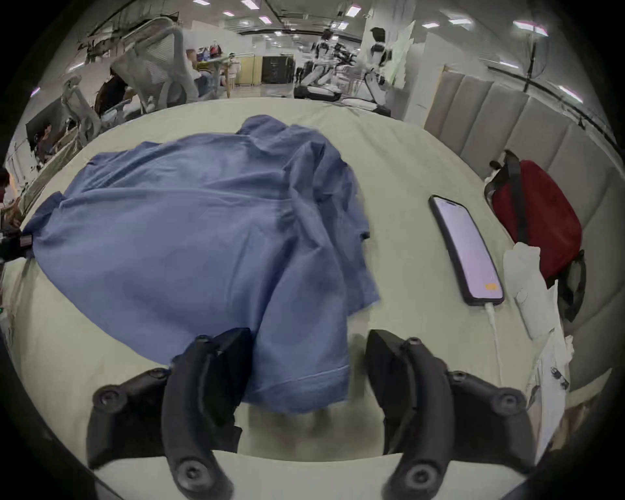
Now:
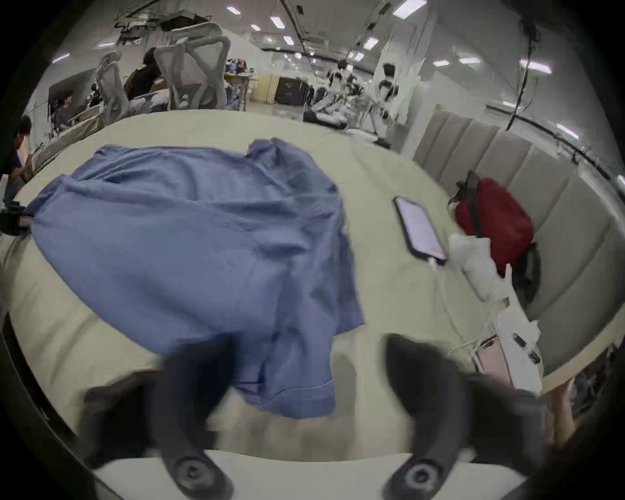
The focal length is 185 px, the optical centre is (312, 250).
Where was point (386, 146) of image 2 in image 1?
[387, 113]
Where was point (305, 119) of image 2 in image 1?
[296, 95]
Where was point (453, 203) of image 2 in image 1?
[491, 191]
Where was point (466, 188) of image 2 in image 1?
[507, 173]
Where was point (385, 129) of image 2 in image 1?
[383, 95]
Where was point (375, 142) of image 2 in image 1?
[375, 110]
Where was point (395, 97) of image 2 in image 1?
[390, 61]
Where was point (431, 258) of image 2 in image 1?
[488, 303]
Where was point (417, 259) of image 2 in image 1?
[473, 313]
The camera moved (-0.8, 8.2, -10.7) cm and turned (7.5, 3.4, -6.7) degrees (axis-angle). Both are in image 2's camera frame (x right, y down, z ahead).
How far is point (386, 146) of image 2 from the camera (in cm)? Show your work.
Match in image 1: (387, 113)
Lens distortion: too large to triangulate
Depth ≈ 230.9 cm
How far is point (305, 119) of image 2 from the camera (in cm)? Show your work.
Match in image 1: (296, 95)
Lens distortion: too large to triangulate
Depth ≈ 285.1 cm
